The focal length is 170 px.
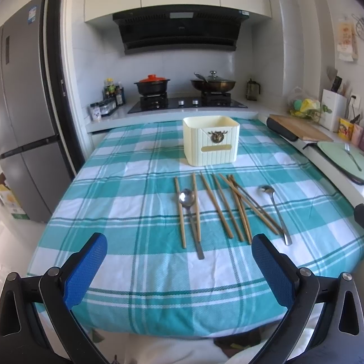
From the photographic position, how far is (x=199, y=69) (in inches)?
47.92

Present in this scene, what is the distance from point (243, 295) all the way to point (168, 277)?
12.7 centimetres

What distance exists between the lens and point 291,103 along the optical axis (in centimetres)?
88.3

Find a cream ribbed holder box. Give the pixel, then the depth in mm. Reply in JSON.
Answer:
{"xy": [211, 139], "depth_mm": 482}

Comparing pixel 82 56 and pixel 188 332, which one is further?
pixel 82 56

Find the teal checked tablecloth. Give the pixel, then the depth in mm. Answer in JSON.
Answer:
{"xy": [123, 190], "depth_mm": 451}

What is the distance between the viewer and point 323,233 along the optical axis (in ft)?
0.939

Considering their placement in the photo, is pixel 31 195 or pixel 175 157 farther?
pixel 31 195

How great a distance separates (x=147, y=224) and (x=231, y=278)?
201 millimetres

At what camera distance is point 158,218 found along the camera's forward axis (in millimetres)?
366

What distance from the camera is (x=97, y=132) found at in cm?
91.7

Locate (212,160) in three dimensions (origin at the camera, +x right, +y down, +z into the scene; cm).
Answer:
(9.4, -6.6, 52.6)

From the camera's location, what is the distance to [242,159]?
0.562 meters

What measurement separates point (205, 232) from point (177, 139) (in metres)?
0.480

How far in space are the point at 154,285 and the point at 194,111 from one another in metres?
0.865

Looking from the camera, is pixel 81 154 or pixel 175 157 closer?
pixel 175 157

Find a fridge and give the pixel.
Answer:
(20, 118)

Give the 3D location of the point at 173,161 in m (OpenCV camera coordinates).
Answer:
(-0.027, -0.069, 0.566)

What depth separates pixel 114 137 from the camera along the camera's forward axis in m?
0.794

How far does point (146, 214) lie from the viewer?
37.6 centimetres
